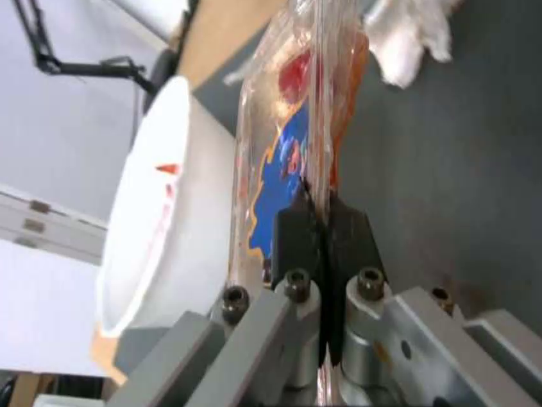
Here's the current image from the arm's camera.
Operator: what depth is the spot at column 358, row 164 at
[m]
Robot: 0.261 m
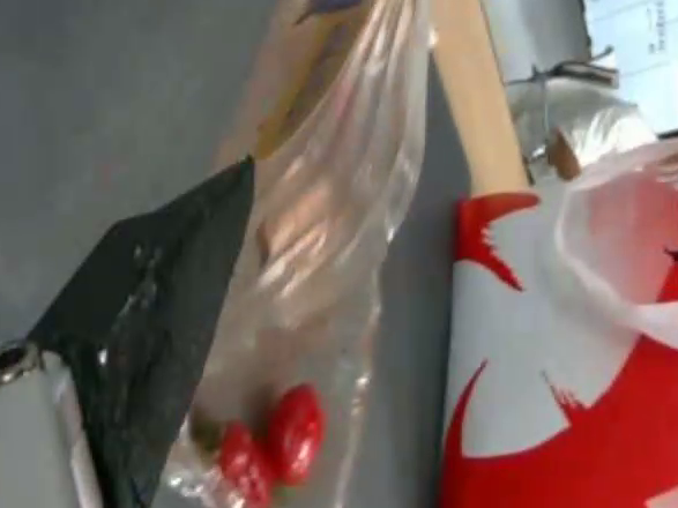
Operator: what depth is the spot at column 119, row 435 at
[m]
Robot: 0.084 m
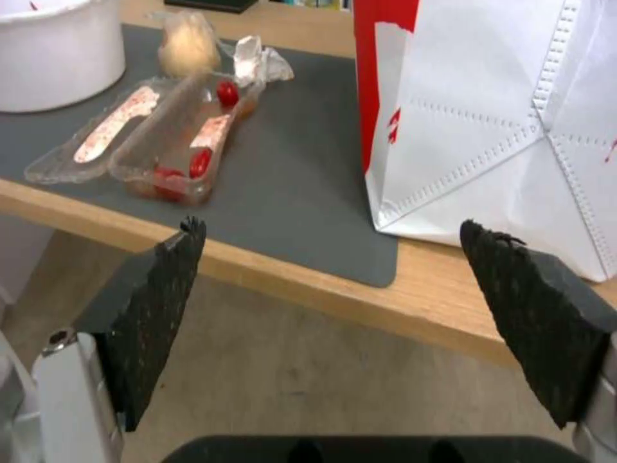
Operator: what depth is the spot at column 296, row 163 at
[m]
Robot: 0.364 m
